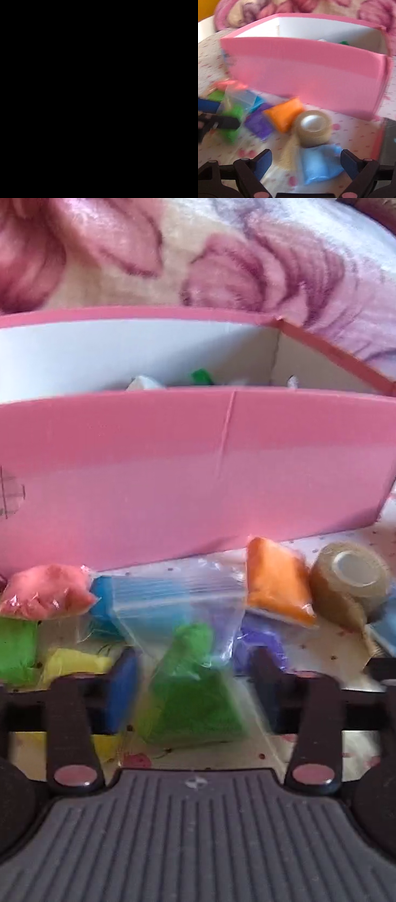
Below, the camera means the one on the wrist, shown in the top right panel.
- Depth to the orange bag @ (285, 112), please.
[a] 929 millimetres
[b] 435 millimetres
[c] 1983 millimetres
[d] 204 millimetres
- d
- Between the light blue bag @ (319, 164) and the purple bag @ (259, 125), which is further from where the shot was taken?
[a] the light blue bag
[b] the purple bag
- b
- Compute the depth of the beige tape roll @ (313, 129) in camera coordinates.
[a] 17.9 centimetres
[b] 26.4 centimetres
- a
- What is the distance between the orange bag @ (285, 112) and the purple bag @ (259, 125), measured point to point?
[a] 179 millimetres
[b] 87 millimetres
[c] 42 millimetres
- c
